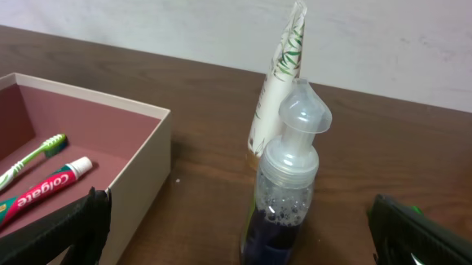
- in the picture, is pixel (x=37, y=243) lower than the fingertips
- yes
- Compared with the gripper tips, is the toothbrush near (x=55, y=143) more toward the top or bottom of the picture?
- top
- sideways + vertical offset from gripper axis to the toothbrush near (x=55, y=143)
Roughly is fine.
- left 21 cm, then down 8 cm
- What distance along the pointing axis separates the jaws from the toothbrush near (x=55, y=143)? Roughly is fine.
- 19 cm
